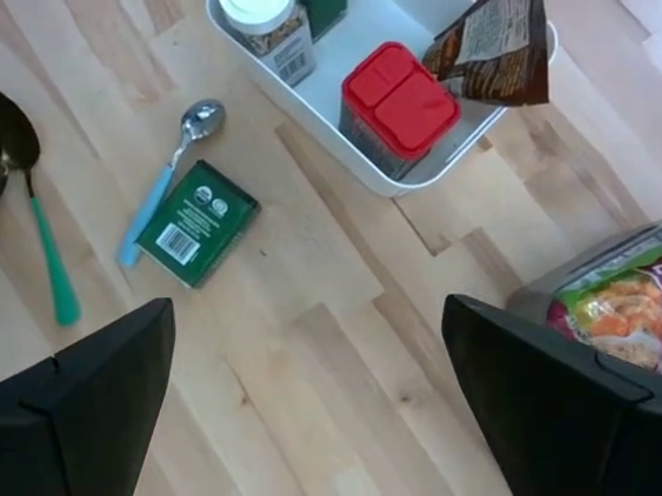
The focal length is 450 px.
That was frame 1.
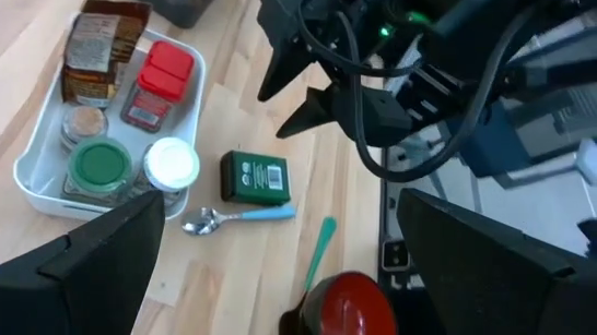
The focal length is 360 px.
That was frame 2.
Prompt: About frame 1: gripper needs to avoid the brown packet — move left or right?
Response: left

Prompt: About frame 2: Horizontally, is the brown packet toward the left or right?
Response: left

